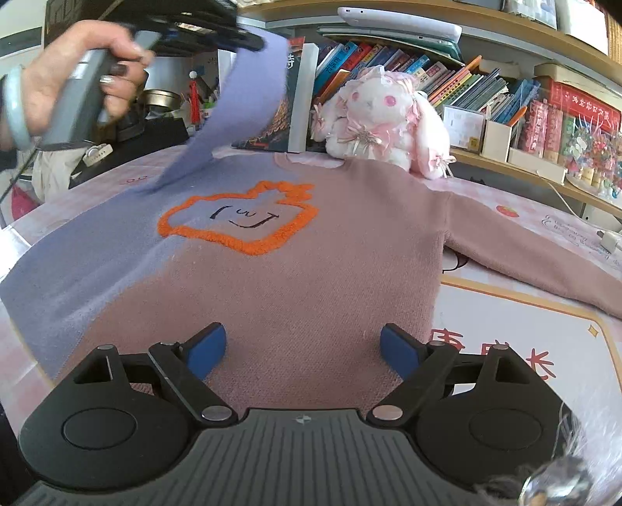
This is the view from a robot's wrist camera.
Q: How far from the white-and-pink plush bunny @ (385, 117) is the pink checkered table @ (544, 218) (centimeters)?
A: approximately 29.1 cm
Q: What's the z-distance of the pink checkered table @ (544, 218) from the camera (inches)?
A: approximately 12.5 in
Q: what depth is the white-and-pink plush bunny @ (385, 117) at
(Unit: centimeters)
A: approximately 38.6 cm
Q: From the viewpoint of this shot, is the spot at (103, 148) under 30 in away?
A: yes
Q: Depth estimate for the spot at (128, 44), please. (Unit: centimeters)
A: approximately 15.9 cm
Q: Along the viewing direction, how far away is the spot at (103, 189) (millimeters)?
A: approximately 410 mm
